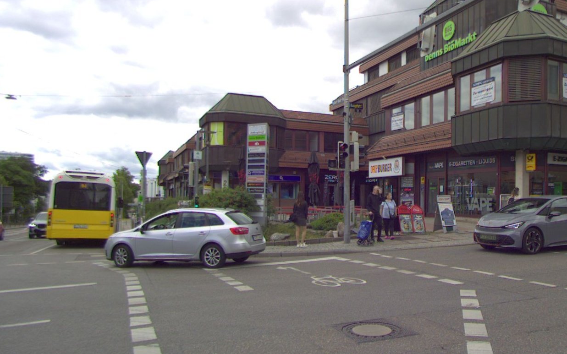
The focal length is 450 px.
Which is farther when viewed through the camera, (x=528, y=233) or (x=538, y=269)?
(x=528, y=233)

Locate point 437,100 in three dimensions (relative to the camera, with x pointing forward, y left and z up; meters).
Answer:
(26.94, -9.46, 4.54)

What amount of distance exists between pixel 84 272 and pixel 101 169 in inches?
446

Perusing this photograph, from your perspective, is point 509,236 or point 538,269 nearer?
point 538,269

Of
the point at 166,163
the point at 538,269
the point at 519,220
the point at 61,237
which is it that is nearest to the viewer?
the point at 538,269

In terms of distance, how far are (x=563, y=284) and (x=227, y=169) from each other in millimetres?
32118

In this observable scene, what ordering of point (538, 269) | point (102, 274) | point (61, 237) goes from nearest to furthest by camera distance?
point (538, 269)
point (102, 274)
point (61, 237)

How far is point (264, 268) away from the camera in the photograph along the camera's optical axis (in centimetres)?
1020

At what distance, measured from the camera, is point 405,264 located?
31.1ft

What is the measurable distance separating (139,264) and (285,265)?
3.99 metres

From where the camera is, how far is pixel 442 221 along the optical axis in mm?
16821

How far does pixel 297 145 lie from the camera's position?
38398 mm

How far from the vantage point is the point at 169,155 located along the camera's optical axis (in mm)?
76834

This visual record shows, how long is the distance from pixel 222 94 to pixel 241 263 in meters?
26.9

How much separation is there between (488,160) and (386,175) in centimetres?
846

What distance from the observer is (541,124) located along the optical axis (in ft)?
54.8

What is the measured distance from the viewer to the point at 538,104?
1677cm

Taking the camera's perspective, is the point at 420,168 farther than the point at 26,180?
No

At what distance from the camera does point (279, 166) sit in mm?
37713

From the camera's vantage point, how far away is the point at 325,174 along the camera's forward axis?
127ft

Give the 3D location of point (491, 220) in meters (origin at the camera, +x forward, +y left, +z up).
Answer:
(11.78, -5.72, -1.16)

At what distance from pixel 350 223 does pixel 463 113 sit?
760 centimetres

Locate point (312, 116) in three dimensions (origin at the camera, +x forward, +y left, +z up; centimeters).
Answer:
(3884, -257, 500)
